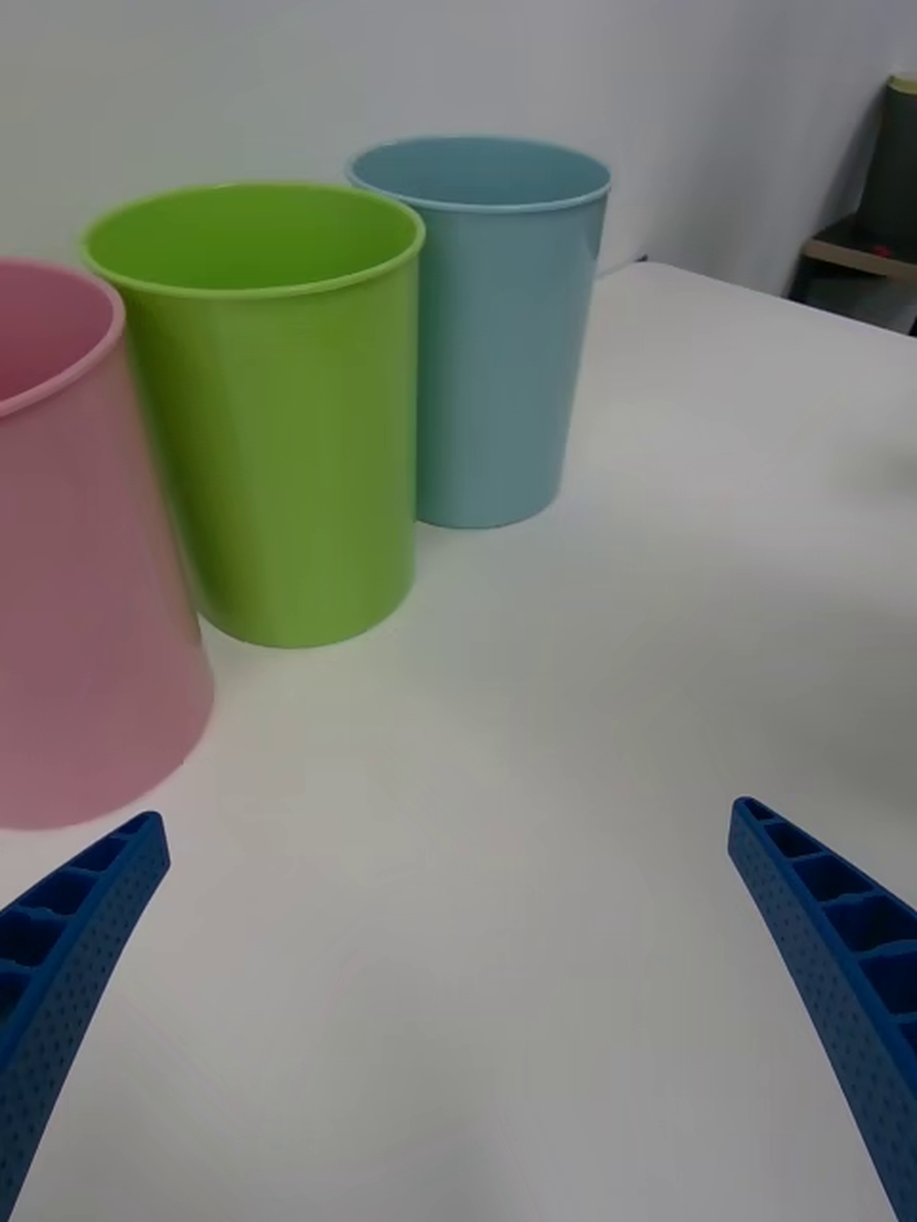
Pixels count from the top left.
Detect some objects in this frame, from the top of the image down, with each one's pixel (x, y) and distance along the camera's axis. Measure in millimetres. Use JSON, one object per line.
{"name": "blue plastic cup", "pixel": [509, 258], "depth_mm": 414}
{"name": "green plastic cup", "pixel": [272, 327], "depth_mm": 319}
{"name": "pink plastic cup", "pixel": [106, 678], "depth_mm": 330}

